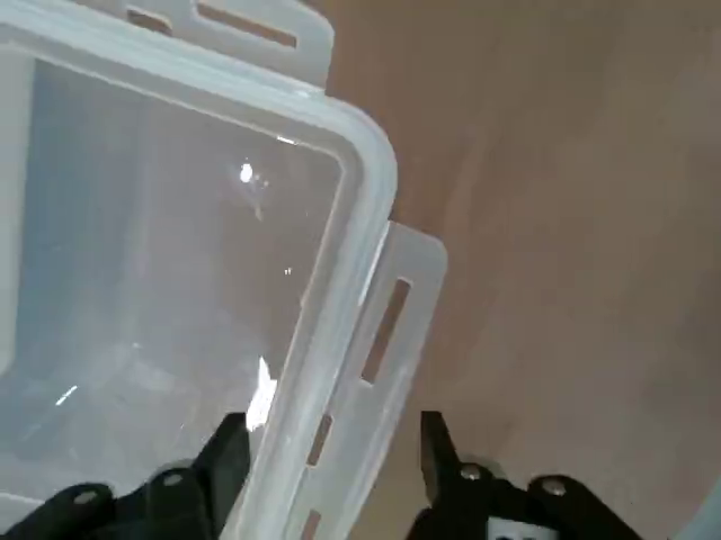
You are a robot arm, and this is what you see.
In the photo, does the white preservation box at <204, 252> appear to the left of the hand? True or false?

true

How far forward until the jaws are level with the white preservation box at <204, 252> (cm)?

11.0 cm

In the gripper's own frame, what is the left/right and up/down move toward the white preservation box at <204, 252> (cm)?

8.5 cm to the left, 5.4 cm up

